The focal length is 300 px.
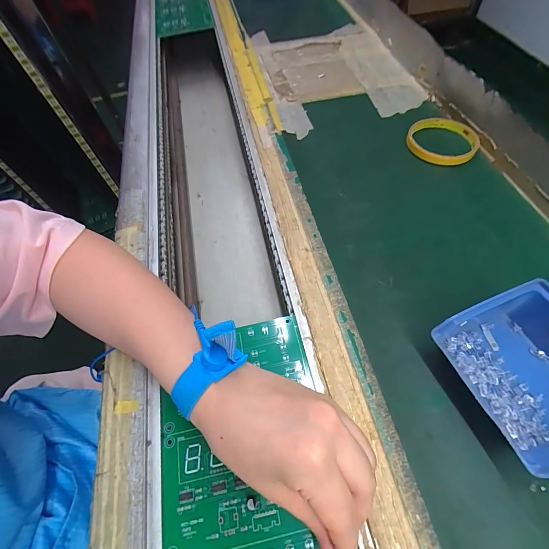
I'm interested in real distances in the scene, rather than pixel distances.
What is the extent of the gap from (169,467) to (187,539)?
4.5cm

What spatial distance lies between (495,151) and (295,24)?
420mm

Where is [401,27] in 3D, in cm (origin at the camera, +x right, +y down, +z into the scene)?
(20.7, -40.2, 49.4)

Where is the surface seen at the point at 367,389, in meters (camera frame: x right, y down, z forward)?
(0.072, 0.090, 0.236)

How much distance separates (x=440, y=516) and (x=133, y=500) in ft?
0.675

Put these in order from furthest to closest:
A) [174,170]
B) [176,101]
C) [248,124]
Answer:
[176,101] → [174,170] → [248,124]

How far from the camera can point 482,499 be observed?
0.661 feet

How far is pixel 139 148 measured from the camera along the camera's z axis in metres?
0.438

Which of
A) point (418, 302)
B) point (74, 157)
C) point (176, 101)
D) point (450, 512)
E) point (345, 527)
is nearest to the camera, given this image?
point (345, 527)

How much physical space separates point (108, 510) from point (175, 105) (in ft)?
2.409

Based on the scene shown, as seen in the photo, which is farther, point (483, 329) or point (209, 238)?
point (209, 238)

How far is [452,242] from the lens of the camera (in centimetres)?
32.5

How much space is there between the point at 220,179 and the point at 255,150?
0.521 ft

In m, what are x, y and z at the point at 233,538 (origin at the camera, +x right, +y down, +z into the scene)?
(-0.028, 0.178, 0.205)

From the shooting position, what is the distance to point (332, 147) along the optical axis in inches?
16.35

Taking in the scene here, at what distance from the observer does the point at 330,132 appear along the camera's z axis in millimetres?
424

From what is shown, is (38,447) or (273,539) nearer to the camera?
(273,539)

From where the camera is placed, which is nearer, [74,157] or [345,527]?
[345,527]

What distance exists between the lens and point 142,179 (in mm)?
398

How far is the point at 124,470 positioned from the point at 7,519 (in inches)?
4.46

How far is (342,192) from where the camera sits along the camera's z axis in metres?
0.364

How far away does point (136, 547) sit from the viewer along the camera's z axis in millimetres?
199

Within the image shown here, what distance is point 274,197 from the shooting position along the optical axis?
35.7cm
